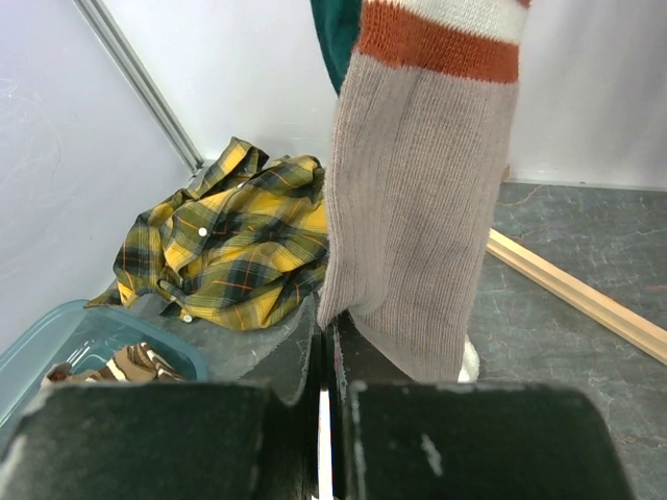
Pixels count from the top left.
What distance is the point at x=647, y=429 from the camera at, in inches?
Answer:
Approx. 15.4in.
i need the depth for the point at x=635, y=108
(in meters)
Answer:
Approx. 0.504m.
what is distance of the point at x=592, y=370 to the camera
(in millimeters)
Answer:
Approx. 437mm.
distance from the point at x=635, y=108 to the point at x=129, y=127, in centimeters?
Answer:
Approx. 85.0cm.
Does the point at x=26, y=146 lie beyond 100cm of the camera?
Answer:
No.
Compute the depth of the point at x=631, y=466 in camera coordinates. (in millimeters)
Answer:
Approx. 378mm.
